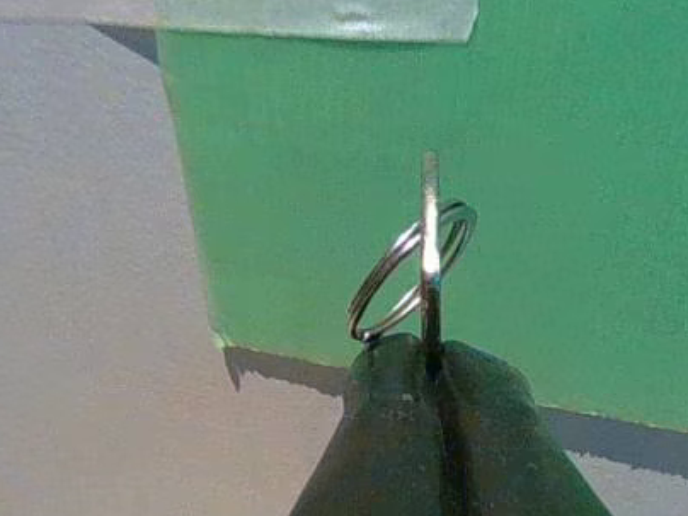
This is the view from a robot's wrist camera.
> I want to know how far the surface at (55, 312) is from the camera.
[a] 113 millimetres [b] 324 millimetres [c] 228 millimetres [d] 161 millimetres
[c] 228 millimetres
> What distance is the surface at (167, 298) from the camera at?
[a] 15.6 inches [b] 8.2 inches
[b] 8.2 inches
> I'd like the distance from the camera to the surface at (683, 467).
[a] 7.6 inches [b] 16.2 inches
[a] 7.6 inches
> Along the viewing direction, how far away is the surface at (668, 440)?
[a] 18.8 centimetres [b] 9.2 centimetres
[a] 18.8 centimetres
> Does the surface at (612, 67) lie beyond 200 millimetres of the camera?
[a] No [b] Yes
[a] No
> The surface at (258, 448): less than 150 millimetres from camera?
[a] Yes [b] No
[b] No
